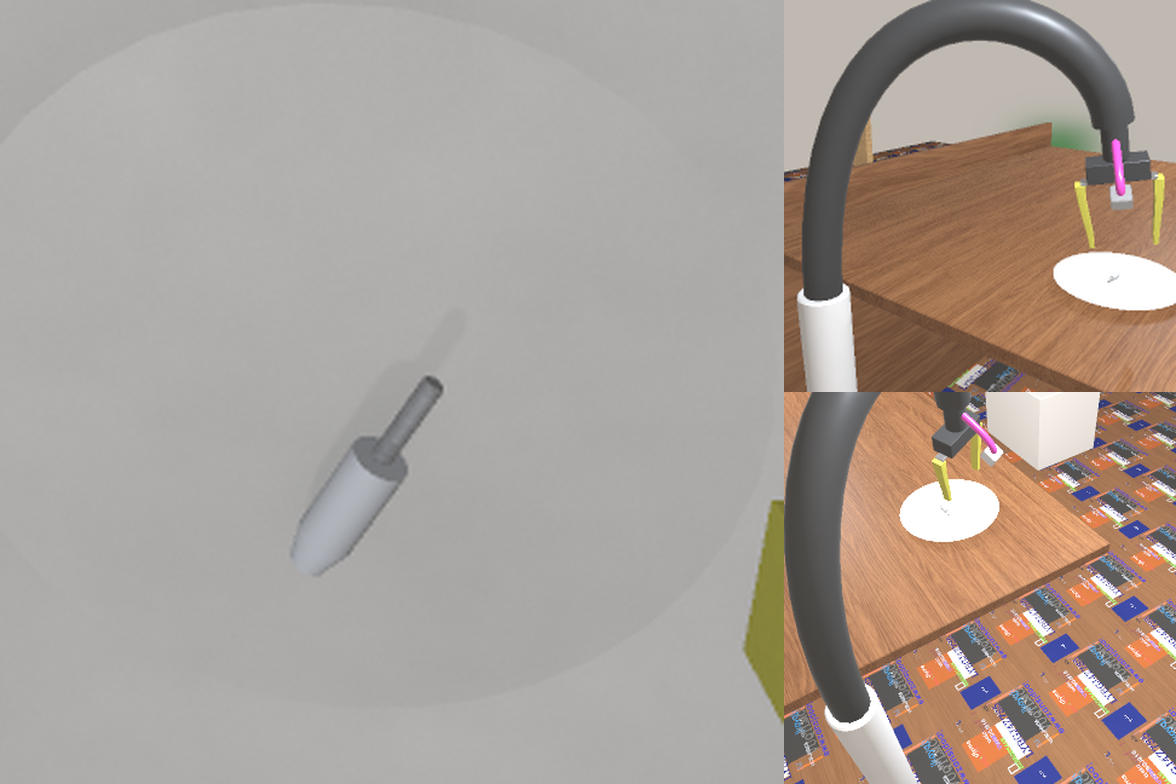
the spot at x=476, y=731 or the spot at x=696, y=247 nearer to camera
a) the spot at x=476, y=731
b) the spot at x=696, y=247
b
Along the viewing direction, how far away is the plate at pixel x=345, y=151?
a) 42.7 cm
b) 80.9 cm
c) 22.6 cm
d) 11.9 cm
c
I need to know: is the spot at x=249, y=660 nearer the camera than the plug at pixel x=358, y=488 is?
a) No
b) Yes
a
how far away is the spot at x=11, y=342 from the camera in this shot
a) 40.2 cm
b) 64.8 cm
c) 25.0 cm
c
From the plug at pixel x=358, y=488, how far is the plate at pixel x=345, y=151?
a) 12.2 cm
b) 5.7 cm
b
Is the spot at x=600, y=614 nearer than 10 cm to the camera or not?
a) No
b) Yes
a
